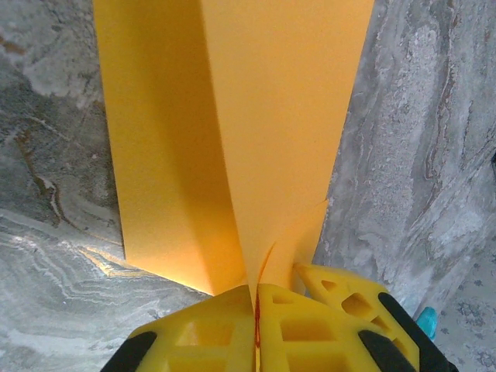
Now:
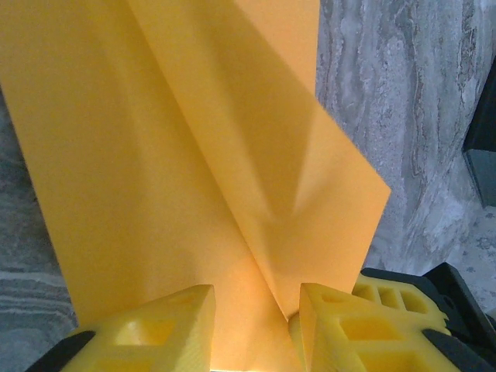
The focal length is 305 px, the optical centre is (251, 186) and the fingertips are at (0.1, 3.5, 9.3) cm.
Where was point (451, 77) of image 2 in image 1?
[493, 79]
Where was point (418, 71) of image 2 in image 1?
[450, 67]
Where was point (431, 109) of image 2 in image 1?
[460, 111]
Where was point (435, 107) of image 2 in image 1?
[465, 109]
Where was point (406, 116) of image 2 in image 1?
[427, 114]
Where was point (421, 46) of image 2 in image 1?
[460, 40]
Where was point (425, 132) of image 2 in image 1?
[447, 135]
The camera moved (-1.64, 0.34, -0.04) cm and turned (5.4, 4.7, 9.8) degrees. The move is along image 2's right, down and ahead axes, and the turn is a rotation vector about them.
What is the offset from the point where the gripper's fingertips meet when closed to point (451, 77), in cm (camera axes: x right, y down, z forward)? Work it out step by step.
In image 1: (493, 79)
Lens distortion: small
Corrected for the turn = (493, 79) rotated by (-5.4, -4.7, -9.8) degrees = (431, 81)
Parallax in x = 431 − 451 = -20 px
Pixels from centre = 431 − 251 = 180 px
Depth = (focal length × move right − pixels from centre × move ahead) ÷ parallax = (305 × (-1.64) − 180 × (-0.04)) ÷ (-20) = (-500.2 − (-7.2)) ÷ (-20) = -493 ÷ (-20) = 24.6 cm
Right of the camera ≈ 16.3 cm
Down from the camera ≈ -8.9 cm
From the fingertips = (right, down, depth) − fingertips = (16.3, -8.9, 24.6) − (0.1, 3.5, 9.3) = (16.2, -12.4, 15.3) cm
Between the fingers? no
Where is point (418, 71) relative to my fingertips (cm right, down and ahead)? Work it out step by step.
In image 1: (450, 67)
Lens distortion: small
Corrected for the turn = (450, 67) rotated by (-5.4, -4.7, -9.8) degrees = (392, 76)
Parallax in x = 392 − 418 = -26 px
Pixels from centre = 392 − 251 = 141 px
Depth = (focal length × move right − pixels from centre × move ahead) ÷ parallax = (305 × (-1.64) − 141 × (-0.04)) ÷ (-26) = (-500.2 − (-5.64)) ÷ (-26) = -494.56 ÷ (-26) = 19.0 cm
Right of the camera = (x − centre x) × depth ÷ focal length = (418 − 251) × 19.0 ÷ 305 = 10.4 cm
Down from the camera = (y − centre y) × depth ÷ focal length = (71 − 186) × 19.0 ÷ 305 = -7.2 cm
From the fingertips = (right, down, depth) − fingertips = (10.4, -7.2, 19.0) − (0.1, 3.5, 9.3) = (10.3, -10.7, 9.7) cm
Between the fingers? no
